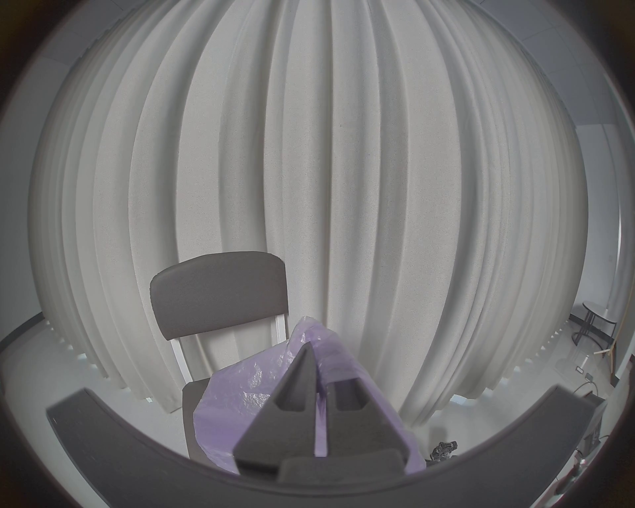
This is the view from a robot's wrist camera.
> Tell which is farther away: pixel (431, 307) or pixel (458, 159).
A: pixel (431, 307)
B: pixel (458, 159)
A
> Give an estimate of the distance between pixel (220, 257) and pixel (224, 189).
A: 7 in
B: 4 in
A
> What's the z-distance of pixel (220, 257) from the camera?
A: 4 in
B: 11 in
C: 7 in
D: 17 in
D
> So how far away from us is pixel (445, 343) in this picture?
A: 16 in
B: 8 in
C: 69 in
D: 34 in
A
